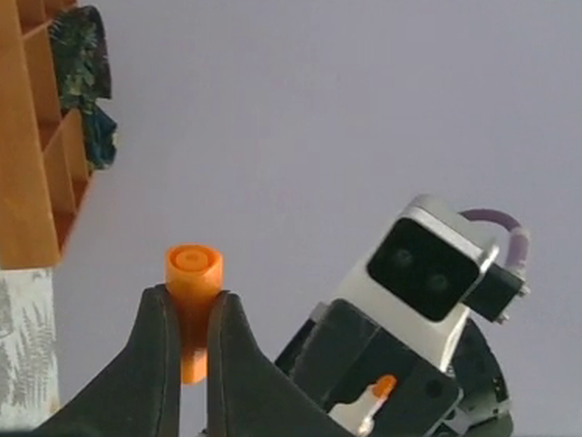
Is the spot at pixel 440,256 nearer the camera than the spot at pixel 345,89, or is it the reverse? The spot at pixel 440,256.
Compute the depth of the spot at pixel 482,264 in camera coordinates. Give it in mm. 287 mm.
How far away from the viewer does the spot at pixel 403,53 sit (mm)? 816 mm.
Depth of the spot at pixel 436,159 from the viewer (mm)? 811 mm.
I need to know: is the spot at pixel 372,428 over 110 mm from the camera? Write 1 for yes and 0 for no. 1
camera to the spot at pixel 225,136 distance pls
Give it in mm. 784 mm.
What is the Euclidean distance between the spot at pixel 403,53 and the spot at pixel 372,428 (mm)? 624 mm.
